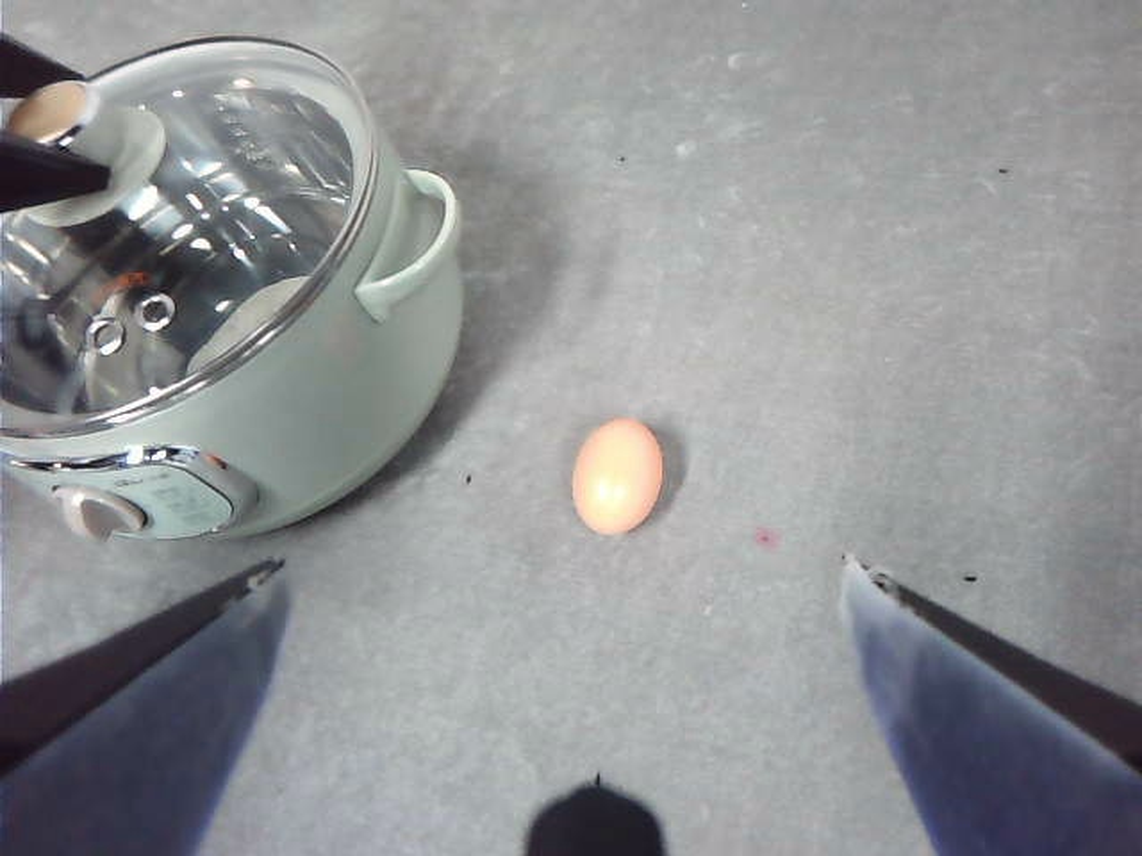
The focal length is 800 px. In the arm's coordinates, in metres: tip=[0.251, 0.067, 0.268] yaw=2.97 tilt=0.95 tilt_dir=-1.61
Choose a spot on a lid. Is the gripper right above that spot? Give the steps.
Lid: pixel (148, 284)
Going straight down, the gripper lands at: (693, 820)
Offset right in the picture ≈ -0.281 m
Offset up in the picture ≈ 0.267 m
Picture right, in the arm's axes = (cos(yaw), sin(yaw)) = (cos(2.97), sin(2.97)) = (-0.985, 0.171)
Picture up, in the arm's axes = (-sin(yaw), cos(yaw)) = (-0.171, -0.985)
Move = offset right × picture right + offset up × picture up = -0.281 × (-0.985, 0.171) + 0.267 × (-0.171, -0.985) = (0.231, -0.311) m
New position = tip + move = (0.251, 0.067) + (0.231, -0.311) = (0.482, -0.244) m
Distance to move = √(0.231² + (-0.311)²) = 0.387 m
Lined up (within 0.02 m)? 0.387 ≥ 0.02, so no
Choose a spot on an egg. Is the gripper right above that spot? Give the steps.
Egg: pixel (616, 480)
Going straight down, the gripper lands at: (693, 820)
Offset right in the picture ≈ -0.024 m
Offset up in the picture ≈ 0.137 m
Picture right, in the arm's axes = (cos(yaw), sin(yaw)) = (cos(2.97), sin(2.97)) = (-0.985, 0.171)
Picture up, in the arm's axes = (-sin(yaw), cos(yaw)) = (-0.171, -0.985)
Move = offset right × picture right + offset up × picture up = -0.024 × (-0.985, 0.171) + 0.137 × (-0.171, -0.985) = (0.000, -0.139) m
New position = tip + move = (0.251, 0.067) + (0.000, -0.139) = (0.251, -0.072) m
Distance to move = √(0.000² + (-0.139)²) = 0.139 m
Lined up (within 0.02 m)? 0.139 ≥ 0.02, so no
